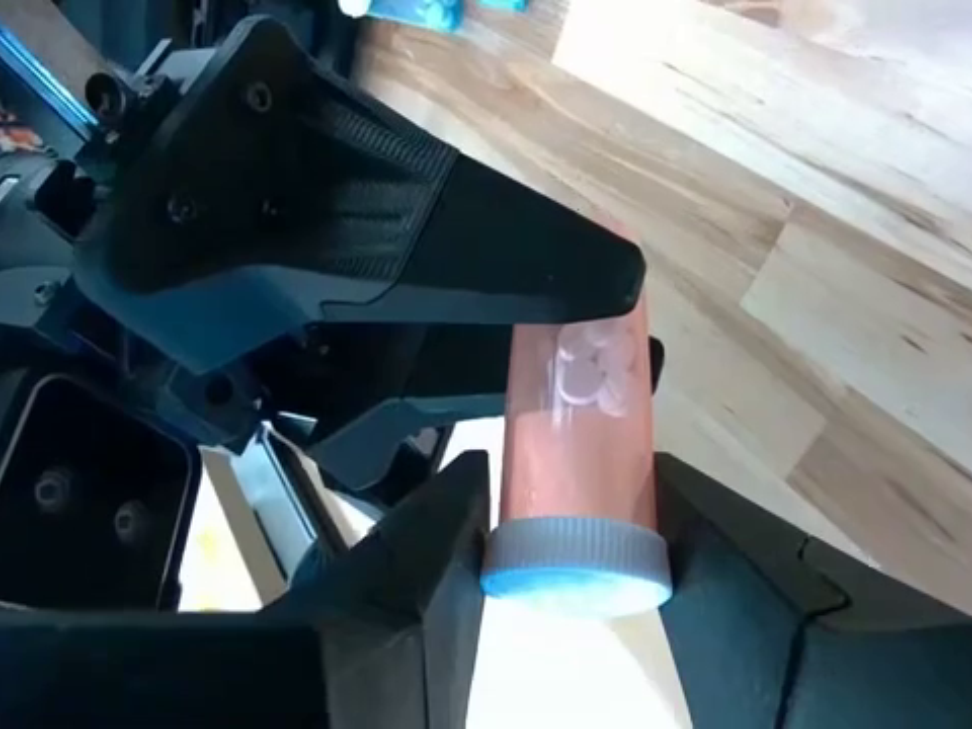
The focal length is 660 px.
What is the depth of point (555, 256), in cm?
10.1
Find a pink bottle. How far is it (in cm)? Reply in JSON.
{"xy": [578, 563], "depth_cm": 8.2}
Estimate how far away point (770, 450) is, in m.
0.239
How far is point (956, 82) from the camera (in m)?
0.181
